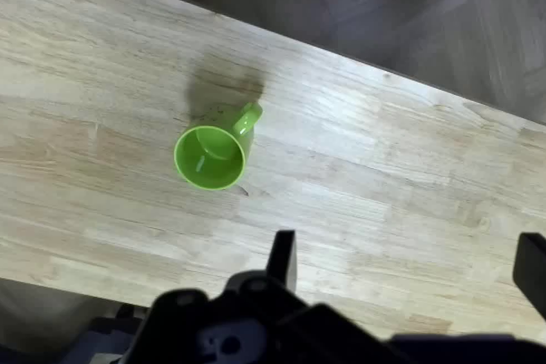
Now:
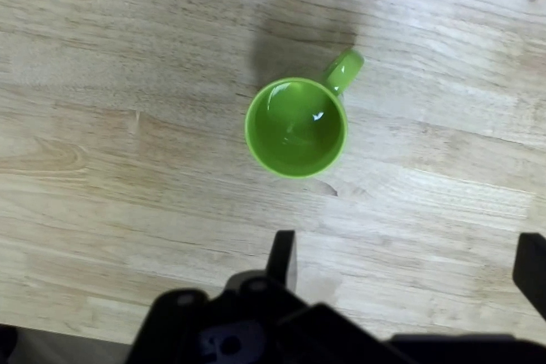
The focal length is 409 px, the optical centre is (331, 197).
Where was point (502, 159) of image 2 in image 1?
[367, 180]
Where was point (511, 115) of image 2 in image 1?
[373, 151]
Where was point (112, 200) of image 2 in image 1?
[73, 185]
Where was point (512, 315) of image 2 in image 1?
[375, 287]
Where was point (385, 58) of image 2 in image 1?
[284, 104]
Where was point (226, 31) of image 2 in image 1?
[167, 74]
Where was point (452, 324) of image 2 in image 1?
[332, 292]
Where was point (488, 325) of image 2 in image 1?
[358, 294]
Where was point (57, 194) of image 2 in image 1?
[28, 178]
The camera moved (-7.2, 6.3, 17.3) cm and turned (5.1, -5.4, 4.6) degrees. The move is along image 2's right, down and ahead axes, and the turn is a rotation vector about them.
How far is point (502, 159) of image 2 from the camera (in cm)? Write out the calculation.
In image 1: (367, 180)
Lens distortion: small
Corrected for the turn = (367, 180) rotated by (-5.1, 5.4, -4.6) degrees = (406, 212)
Disparity in x = 406 − 502 = -96 px
Pixels from centre = 406 − 331 = 75 px
Depth = (focal length × move right − pixels from centre × move ahead) / disparity = (409 × (-7.2) − 75 × 17.3) / (-96) = (-2944.8 − 1297.5) / (-96) = -4242.3 / (-96) = 44.2 cm
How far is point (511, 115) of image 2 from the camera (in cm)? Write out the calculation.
In image 1: (373, 151)
Lens distortion: small
Corrected for the turn = (373, 151) rotated by (-5.1, 5.4, -4.6) degrees = (410, 182)
Disparity in x = 410 − 511 = -101 px
Pixels from centre = 410 − 331 = 79 px
Depth = (focal length × move right − pixels from centre × move ahead) / disparity = (409 × (-7.2) − 79 × 17.3) / (-101) = (-2944.8 − 1366.7) / (-101) = -4311.5 / (-101) = 42.7 cm
